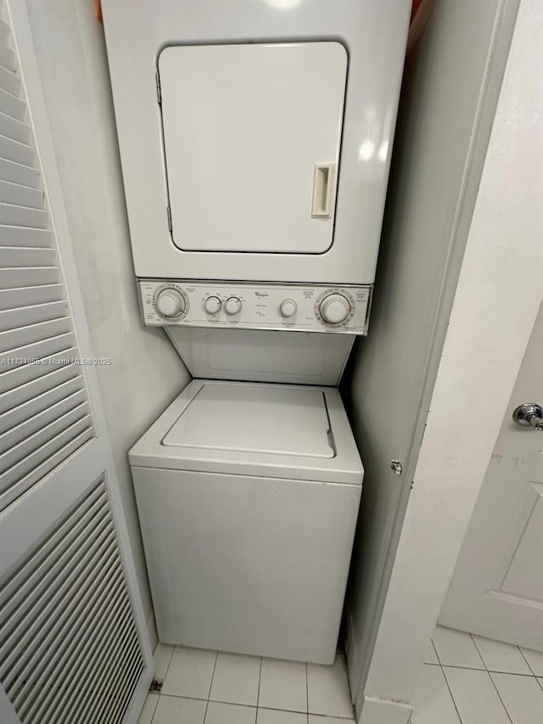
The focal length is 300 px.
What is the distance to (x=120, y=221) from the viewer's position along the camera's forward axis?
3.33ft

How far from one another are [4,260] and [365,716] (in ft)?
5.92

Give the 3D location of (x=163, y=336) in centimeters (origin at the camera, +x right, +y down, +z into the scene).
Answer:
(-47, -11, 132)

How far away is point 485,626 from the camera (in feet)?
4.60

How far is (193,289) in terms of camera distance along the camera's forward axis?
106 centimetres

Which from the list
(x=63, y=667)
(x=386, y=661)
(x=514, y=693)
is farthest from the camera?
(x=514, y=693)

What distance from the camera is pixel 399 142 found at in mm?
1049

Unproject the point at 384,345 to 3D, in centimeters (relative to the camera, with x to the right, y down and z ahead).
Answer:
(41, -6, 110)

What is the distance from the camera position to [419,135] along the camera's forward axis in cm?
88

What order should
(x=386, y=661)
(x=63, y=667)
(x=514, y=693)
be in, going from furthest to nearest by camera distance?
(x=514, y=693), (x=386, y=661), (x=63, y=667)

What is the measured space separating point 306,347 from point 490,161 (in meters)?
0.87

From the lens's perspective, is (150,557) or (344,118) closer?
(344,118)

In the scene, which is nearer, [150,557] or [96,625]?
[96,625]

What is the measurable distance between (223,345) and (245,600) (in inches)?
39.7

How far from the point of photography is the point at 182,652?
1.36m

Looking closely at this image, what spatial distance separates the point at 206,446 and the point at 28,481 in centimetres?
48

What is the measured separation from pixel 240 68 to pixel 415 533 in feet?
4.50

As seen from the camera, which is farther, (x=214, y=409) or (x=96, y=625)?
(x=214, y=409)

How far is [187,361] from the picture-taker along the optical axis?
4.73ft

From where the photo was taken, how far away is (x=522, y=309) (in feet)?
2.08

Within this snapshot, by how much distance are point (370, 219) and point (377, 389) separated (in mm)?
585

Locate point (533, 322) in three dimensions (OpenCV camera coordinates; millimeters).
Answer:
(546, -83, 635)

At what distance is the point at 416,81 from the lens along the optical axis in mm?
938
